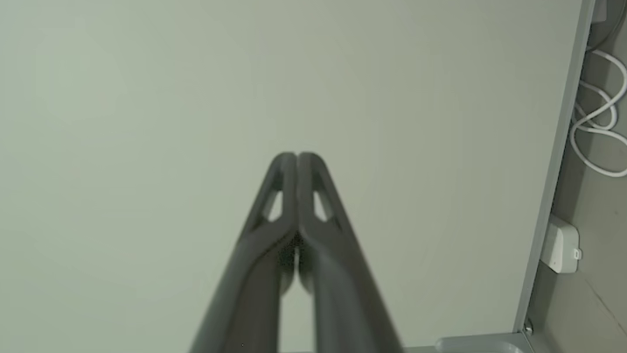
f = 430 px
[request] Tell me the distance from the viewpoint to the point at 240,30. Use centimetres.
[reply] roughly 61.2 cm
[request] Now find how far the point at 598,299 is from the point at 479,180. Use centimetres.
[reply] roughly 30.2 cm
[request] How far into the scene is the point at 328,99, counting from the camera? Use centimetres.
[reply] roughly 67.2 cm
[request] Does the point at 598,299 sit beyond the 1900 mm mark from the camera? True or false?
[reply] false
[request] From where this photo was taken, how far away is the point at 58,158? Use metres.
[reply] roughly 0.702 m
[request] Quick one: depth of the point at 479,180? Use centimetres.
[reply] roughly 75.8 cm
